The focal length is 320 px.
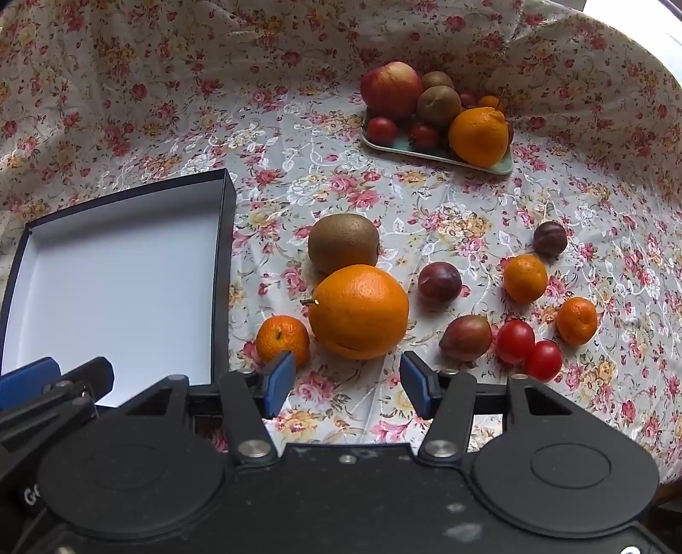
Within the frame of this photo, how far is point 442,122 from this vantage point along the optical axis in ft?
1.02

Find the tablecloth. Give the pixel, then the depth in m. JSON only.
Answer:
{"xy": [171, 107], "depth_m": 0.350}

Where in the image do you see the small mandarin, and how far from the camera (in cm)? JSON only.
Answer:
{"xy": [282, 341], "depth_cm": 21.6}

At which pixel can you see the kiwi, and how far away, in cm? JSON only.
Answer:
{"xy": [343, 243], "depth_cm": 23.7}

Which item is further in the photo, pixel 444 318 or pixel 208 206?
pixel 208 206

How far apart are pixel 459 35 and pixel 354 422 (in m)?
0.45

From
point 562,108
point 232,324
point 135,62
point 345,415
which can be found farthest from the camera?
point 562,108

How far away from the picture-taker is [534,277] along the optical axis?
23.6cm

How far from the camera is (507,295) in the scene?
10.38 inches

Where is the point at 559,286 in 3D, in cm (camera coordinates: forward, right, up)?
(26.7, 20.9, -0.6)

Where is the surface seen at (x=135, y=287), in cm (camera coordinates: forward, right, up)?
(25.8, -20.8, -0.7)

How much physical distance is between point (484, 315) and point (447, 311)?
3.5 centimetres

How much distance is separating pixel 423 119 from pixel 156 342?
1.155 feet

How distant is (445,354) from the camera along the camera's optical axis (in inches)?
9.17

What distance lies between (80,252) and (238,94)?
29.9 centimetres

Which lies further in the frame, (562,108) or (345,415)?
(562,108)

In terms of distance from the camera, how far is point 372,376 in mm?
235

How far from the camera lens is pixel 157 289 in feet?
0.84

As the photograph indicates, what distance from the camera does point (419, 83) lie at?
0.31m

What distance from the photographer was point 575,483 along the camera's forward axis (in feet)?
0.12
